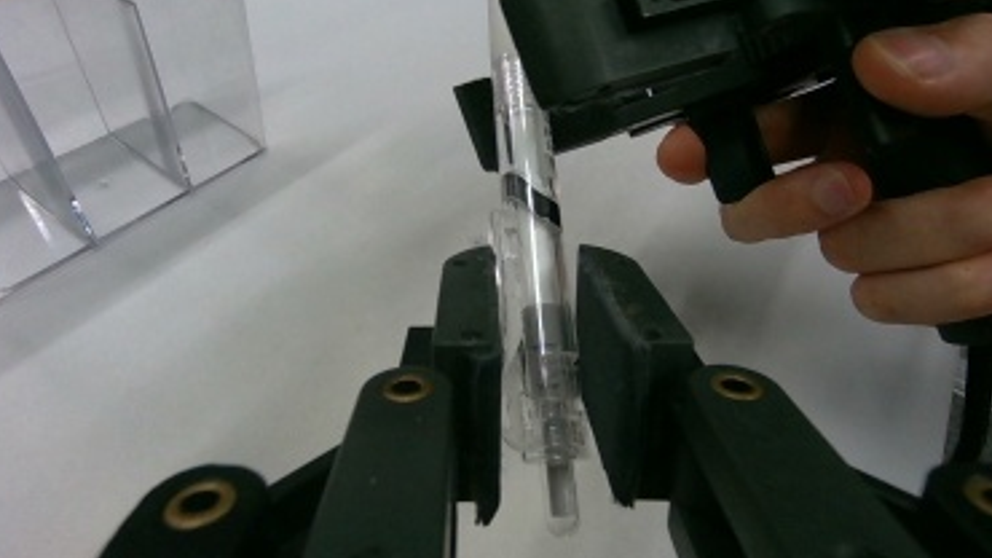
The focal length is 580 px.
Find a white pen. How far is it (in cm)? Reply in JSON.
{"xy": [537, 323], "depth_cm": 8.9}
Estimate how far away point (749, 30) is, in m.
0.112
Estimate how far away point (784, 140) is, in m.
0.176
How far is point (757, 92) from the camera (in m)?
0.166
